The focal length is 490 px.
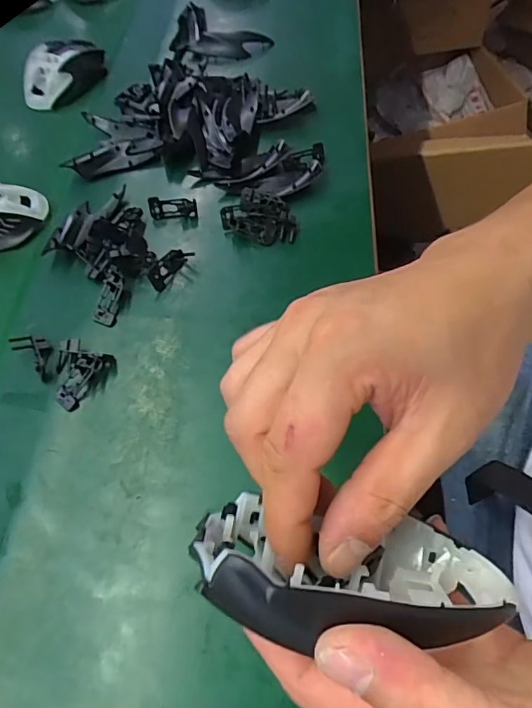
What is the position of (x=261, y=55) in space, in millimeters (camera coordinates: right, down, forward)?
(-5, -354, 584)

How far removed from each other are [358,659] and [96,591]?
0.218m

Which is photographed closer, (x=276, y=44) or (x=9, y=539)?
(x=9, y=539)

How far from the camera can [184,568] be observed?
0.309 m

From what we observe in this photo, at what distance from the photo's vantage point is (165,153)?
486mm

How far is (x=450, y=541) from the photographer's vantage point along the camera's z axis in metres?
0.209

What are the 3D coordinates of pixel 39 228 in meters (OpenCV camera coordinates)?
(-0.215, -0.119, 0.469)

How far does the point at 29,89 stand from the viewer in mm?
550

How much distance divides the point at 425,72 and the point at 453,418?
1.508 meters

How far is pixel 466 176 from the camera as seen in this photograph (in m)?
0.980

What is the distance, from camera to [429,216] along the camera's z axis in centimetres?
104.2

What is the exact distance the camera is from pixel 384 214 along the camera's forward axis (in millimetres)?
1029

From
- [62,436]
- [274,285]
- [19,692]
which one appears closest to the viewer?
[19,692]

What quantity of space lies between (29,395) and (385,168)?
2.693ft

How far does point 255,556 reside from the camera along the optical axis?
20.2cm

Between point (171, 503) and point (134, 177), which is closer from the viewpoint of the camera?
point (171, 503)

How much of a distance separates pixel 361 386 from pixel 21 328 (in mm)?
328

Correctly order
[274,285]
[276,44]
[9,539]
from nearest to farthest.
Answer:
[9,539], [274,285], [276,44]

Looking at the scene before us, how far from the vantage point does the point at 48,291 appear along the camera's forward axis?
41.7 centimetres

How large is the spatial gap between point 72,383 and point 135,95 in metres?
0.350

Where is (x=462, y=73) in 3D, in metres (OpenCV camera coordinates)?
(0.561, -0.799, 1.406)

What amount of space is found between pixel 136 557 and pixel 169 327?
0.173 meters

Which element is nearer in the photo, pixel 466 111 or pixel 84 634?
pixel 84 634
